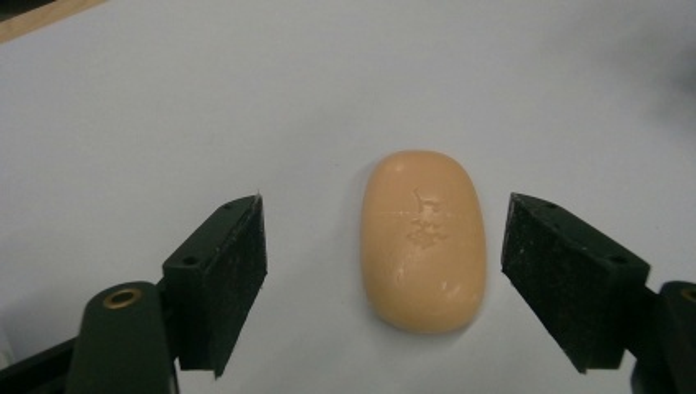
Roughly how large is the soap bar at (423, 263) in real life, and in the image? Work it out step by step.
Actual span ≈ 8.7 cm
Endpoints: (423, 151), (423, 332)
Span in pixels = 332 - 151 = 181 px
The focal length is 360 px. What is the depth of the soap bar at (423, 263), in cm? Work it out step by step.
Distance from the camera = focal length · actual span / span in pixels = 360 · 8.7 / 181 = 17.3 cm
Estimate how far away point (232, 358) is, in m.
0.16
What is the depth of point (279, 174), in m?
0.21
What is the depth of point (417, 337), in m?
0.16
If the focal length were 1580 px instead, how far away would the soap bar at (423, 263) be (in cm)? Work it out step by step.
Distance from the camera = focal length · actual span / span in pixels = 1580 · 8.7 / 181 = 75.9 cm
